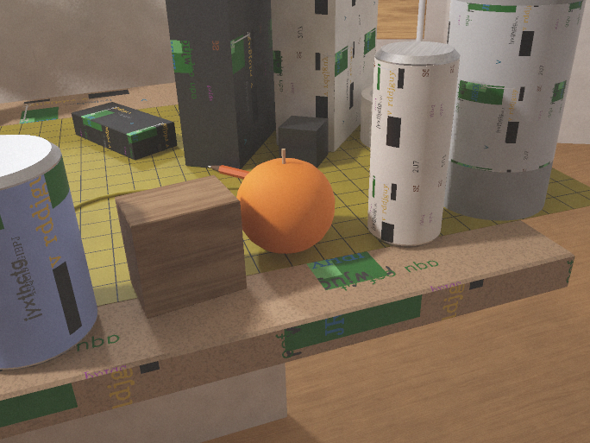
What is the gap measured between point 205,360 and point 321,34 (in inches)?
12.81

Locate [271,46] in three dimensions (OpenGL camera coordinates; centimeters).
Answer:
(-2.5, 18.2, -58.1)

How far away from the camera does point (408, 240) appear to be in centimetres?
39.3

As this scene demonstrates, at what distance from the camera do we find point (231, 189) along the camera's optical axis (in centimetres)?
49.2

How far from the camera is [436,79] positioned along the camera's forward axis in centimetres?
34.0

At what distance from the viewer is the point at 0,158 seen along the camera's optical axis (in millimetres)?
274

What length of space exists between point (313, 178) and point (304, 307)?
86 mm

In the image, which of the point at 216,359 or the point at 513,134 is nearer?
the point at 216,359

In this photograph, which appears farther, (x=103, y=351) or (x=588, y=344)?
(x=588, y=344)

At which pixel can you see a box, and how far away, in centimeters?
(125, 129), 56.1 centimeters

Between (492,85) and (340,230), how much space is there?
147 millimetres

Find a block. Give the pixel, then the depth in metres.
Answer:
[182, 243], 0.325 metres

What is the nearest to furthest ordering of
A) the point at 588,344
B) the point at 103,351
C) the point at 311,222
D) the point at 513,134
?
the point at 103,351, the point at 311,222, the point at 513,134, the point at 588,344

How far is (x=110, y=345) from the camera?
0.316 metres

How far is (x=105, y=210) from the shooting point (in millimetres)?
464

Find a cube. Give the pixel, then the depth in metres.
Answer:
(304, 139), 0.518 metres

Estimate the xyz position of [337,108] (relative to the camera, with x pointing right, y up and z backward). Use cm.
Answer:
(4.2, 11.1, -55.0)

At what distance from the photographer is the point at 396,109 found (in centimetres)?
35.3

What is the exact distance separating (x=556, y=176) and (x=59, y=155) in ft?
1.353

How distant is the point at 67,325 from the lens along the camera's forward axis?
302mm

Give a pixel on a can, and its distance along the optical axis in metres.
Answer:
(9, 250), 0.265 metres
